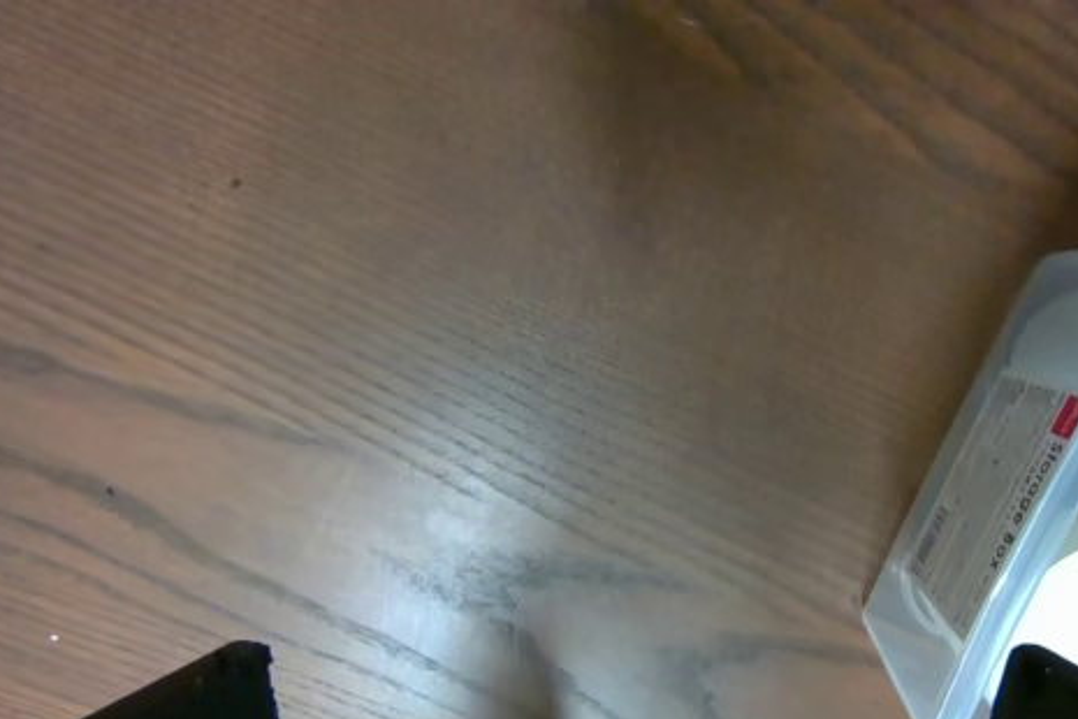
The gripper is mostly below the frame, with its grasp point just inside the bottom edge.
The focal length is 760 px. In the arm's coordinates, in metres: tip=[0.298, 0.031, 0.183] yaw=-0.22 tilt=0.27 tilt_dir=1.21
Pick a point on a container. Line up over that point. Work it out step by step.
Container: pixel (1049, 407)
Spot straight below the gripper: (603, 411)
Gap right in the picture ≈ 0.131 m
Gap up in the picture ≈ 0.014 m
Picture right, in the arm's axes = (cos(yaw), sin(yaw)) = (cos(-0.22), sin(-0.22)) = (0.976, -0.218)
Picture up, in the arm's axes = (-sin(yaw), cos(yaw)) = (0.218, 0.976)
Move = gap right · picture right + gap up · picture up = 0.131 · (0.976, -0.218) + 0.014 · (0.218, 0.976) = (0.131, -0.015) m
New position = tip + move = (0.298, 0.031) + (0.131, -0.015) = (0.429, 0.016) m
Length of the move = √(0.131² + (-0.015)²) = 0.132 m
Lined up before the move (within 0.02 m)? 0.132 ≥ 0.02, so no
